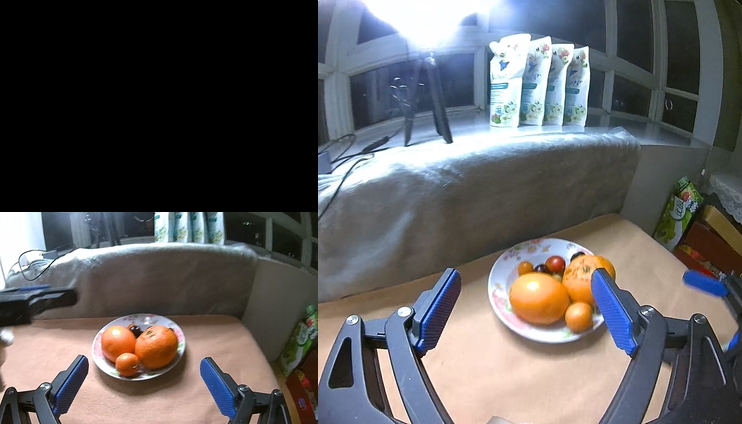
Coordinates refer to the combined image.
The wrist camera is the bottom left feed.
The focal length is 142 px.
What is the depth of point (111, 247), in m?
0.29
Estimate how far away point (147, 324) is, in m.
0.33
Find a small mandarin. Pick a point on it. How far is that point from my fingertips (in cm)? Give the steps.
Where the fingertips would meet: pixel (144, 357), depth: about 12.9 cm
Small mandarin: pixel (127, 364), depth: about 19.7 cm
Forward = object depth - fingertip depth = 19.7 - 12.9 = 6.8 cm
Right of the fingertips: about -2.4 cm
Down from the fingertips: about 3.2 cm
Distance = sqrt(forward^2 + right^2 + down^2) = sqrt(6.8^2 + (-2.4)^2 + 3.2^2) = 7.9 cm
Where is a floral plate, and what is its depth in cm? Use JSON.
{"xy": [96, 354], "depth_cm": 24.8}
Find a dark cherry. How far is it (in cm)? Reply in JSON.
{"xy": [135, 330], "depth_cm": 28.0}
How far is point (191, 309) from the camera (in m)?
0.34
